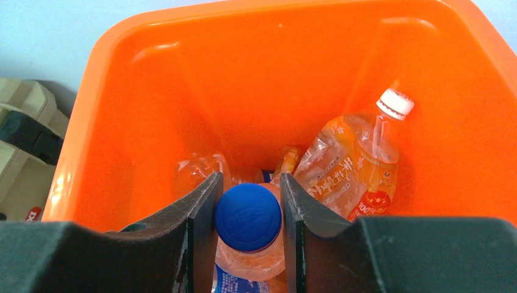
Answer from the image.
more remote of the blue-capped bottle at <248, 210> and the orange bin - The orange bin.
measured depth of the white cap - 254 mm.
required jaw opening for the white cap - 30 mm.
